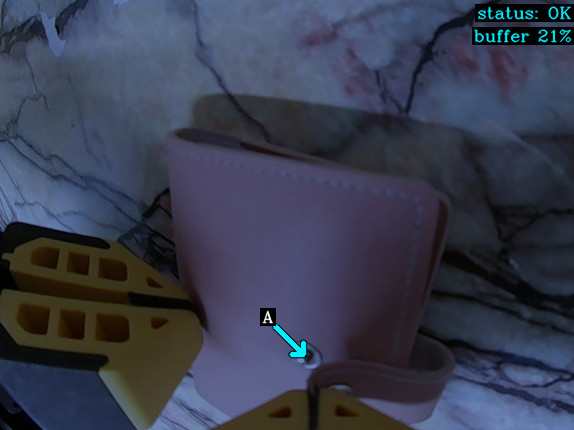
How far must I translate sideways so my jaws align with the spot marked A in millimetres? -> left 6 mm
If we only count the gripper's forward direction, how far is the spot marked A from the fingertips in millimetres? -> 11 mm
